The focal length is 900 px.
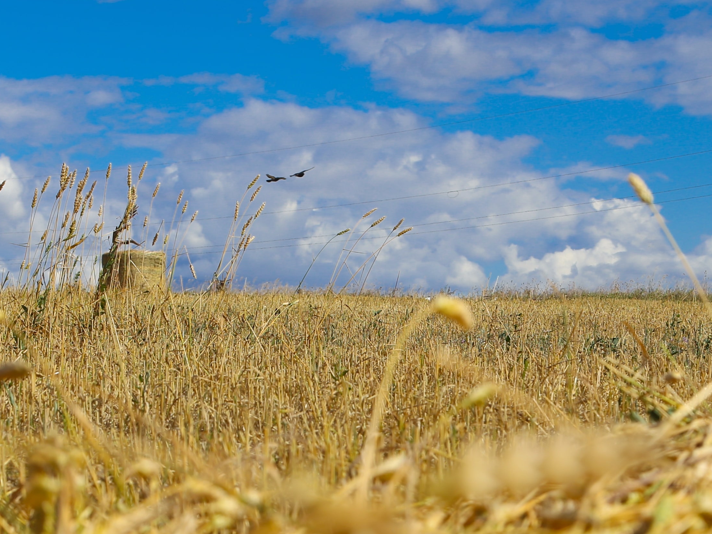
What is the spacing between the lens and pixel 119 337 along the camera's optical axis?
14.6 feet

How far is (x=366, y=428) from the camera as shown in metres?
2.77

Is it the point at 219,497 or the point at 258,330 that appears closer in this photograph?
the point at 219,497

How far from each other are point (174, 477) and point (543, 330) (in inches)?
209

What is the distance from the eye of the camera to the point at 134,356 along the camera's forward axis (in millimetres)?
3818

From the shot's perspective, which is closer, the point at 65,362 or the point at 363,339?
the point at 65,362

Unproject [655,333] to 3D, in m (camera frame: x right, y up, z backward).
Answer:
(2.26, -0.51, -7.28)

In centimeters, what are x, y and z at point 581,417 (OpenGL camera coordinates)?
(77, -52, -325)

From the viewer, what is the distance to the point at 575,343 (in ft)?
20.4

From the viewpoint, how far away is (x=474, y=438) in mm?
2608

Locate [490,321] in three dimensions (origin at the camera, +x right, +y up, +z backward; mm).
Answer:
(1096, -451, -7710)

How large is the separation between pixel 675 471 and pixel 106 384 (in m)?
2.37

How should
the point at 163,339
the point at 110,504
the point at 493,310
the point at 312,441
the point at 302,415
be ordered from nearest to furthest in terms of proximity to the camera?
1. the point at 110,504
2. the point at 312,441
3. the point at 302,415
4. the point at 163,339
5. the point at 493,310

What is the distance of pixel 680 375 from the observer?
2131 millimetres

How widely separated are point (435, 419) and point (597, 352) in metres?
2.78

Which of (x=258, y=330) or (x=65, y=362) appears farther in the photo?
(x=258, y=330)

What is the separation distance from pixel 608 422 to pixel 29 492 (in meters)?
2.30

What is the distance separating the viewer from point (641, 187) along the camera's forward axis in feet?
5.87

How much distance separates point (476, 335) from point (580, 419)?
3111 millimetres

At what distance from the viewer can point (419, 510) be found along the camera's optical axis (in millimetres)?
1539

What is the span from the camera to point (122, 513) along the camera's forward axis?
56.7 inches

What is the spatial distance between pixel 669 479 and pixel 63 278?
15.0ft

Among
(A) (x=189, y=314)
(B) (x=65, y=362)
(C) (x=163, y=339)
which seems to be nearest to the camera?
(B) (x=65, y=362)
